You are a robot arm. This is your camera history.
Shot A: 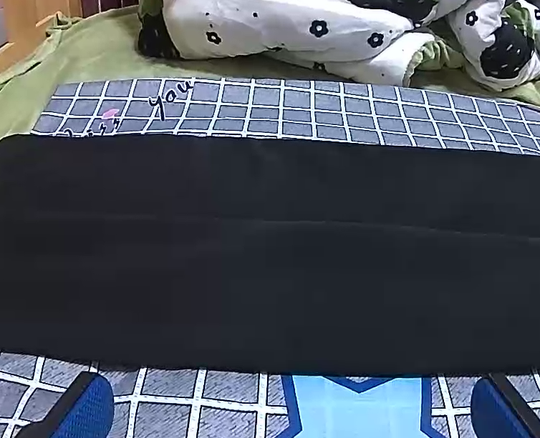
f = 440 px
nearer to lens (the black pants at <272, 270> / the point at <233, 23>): the black pants at <272, 270>
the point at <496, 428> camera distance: 8.8 cm
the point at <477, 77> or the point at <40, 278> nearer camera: the point at <40, 278>
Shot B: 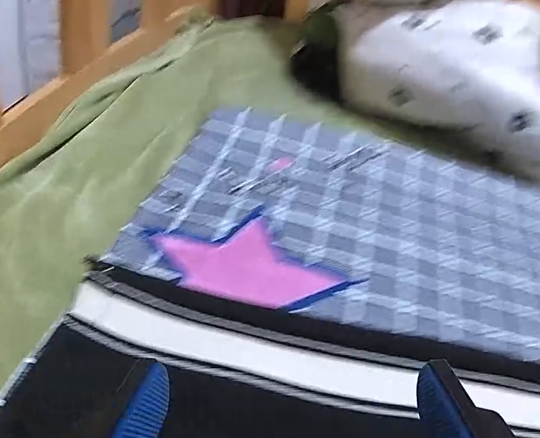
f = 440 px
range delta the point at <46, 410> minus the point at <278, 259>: -14.8 cm
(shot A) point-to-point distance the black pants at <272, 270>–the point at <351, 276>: 5.9 cm
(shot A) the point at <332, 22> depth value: 59.9 cm
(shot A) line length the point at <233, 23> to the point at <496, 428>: 64.5 cm
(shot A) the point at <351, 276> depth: 32.2 cm
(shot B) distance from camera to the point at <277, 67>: 74.7 cm
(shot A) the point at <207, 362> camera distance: 28.4 cm
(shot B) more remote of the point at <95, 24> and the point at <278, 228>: the point at <95, 24>
